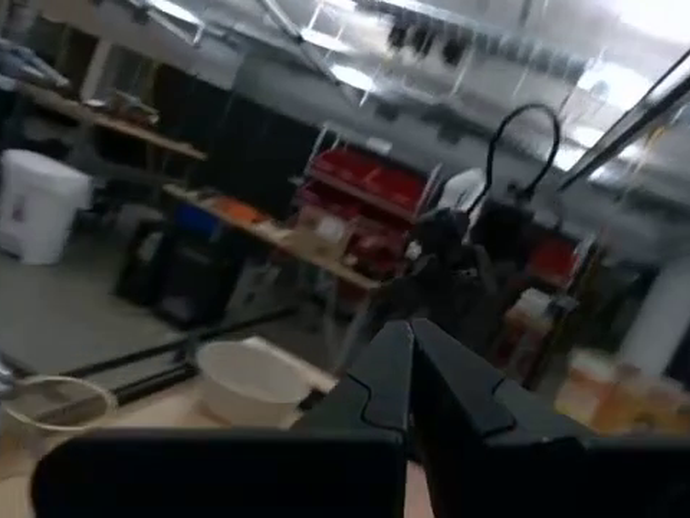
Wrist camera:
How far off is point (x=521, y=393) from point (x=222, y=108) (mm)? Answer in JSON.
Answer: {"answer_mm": 5195}
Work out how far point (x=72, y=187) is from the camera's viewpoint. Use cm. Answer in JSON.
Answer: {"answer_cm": 300.5}
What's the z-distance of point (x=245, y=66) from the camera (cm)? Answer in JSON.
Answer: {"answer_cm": 483.6}
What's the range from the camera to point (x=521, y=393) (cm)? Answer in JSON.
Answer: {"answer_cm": 6.8}
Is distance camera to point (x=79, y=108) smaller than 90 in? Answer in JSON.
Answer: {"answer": false}
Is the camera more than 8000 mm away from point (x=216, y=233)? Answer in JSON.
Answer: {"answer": false}
